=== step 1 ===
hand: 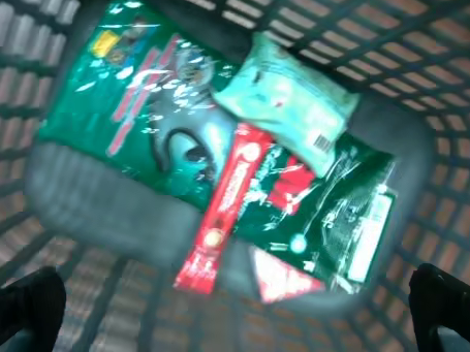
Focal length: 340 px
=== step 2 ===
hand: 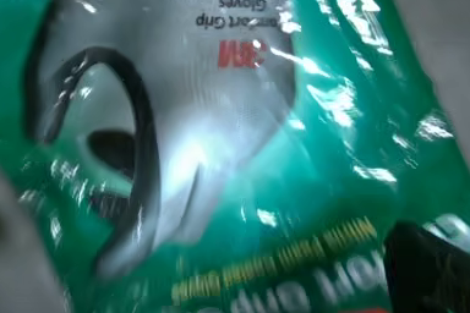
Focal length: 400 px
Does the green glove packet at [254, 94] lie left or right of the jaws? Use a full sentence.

Compared with the jaws, the green glove packet at [254, 94] is off to the right.

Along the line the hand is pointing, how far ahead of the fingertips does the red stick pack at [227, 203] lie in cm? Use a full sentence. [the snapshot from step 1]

The fingertips would draw even with the red stick pack at [227, 203] after a forward move of 18.3 cm.

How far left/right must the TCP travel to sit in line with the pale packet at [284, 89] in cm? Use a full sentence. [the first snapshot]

Compared with the fingertips, the pale packet at [284, 89] sits off to the side by 3.8 cm right.

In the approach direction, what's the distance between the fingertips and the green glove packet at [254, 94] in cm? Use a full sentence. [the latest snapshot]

The gripper's remaining advance to be level with the green glove packet at [254, 94] is 3.3 cm.

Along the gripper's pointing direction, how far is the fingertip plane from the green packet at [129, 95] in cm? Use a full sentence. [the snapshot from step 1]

Ignoring sideways offset, the green packet at [129, 95] is ahead of the fingertips along the approach axis by 20.6 cm.

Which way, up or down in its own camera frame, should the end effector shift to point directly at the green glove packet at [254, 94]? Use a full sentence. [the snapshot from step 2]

From the wrist cam's viewpoint, getting the tool on the green glove packet at [254, 94] means going up.

